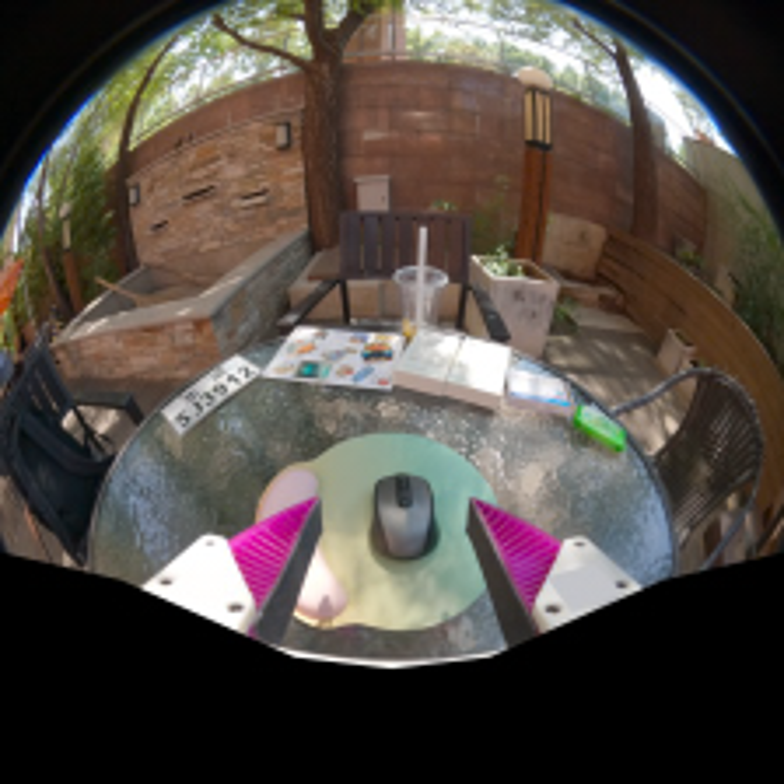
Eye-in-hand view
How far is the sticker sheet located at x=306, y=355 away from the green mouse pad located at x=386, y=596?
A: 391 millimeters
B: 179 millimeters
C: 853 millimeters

A

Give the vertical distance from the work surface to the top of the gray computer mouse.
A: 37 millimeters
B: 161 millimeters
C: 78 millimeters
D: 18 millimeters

A

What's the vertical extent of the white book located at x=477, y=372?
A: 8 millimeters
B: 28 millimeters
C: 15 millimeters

B

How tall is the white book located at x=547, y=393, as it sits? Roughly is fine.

18 millimeters

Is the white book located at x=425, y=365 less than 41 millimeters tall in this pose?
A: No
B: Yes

B

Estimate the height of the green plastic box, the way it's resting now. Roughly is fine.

19 millimeters

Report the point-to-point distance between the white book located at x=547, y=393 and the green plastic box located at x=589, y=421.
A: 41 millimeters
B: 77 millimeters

B

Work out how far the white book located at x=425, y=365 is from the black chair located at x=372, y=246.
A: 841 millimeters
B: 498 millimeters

A

